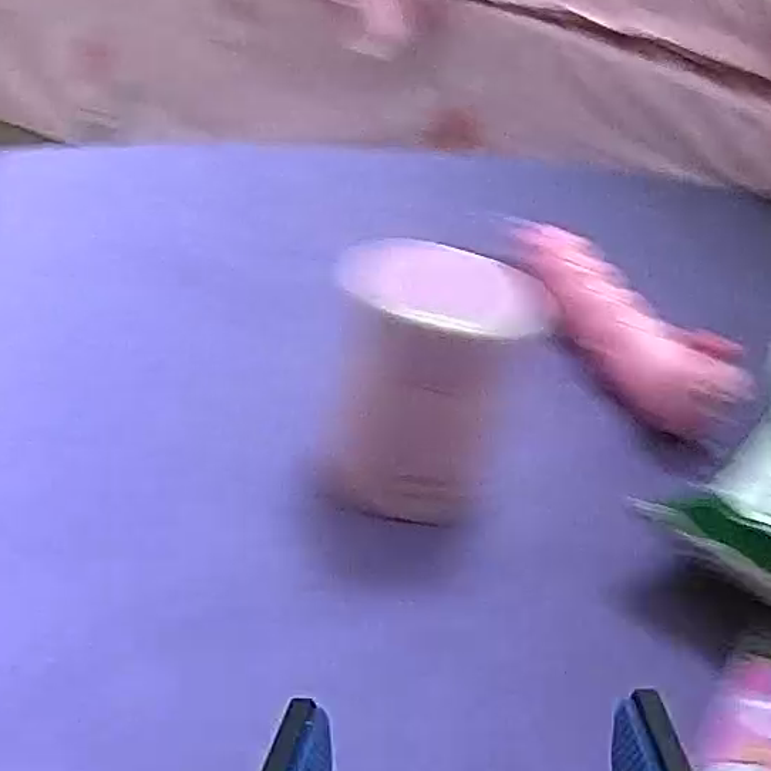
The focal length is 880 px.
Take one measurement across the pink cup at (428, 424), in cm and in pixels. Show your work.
Actual size: about 8.1 cm
Opposite edges: (418, 523), (448, 246)
Size in the image = sqrt((448 - 418)^2 + (523 - 246)^2) = 279 px
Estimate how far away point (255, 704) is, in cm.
20.1
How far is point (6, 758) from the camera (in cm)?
17.1
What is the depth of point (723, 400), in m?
0.301
